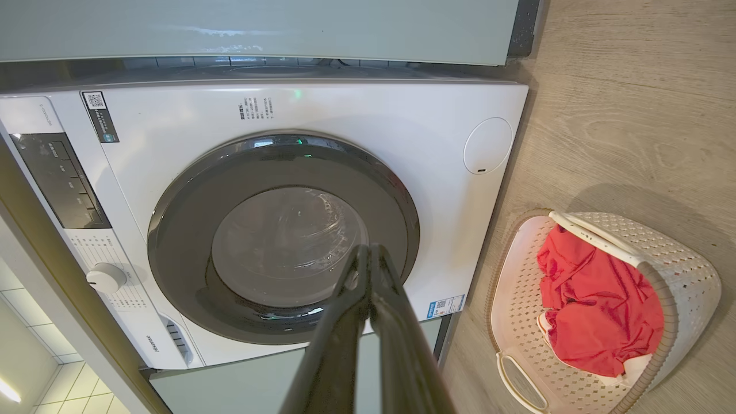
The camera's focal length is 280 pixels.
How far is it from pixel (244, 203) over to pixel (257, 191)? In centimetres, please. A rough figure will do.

5 cm

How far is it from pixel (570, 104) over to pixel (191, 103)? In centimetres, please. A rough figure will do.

61 cm

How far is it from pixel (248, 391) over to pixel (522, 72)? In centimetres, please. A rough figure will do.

101 cm

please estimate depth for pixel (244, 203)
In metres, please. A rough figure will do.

0.49 m

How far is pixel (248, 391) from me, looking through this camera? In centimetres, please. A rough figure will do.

74 cm

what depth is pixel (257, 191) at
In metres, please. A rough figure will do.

0.46 m

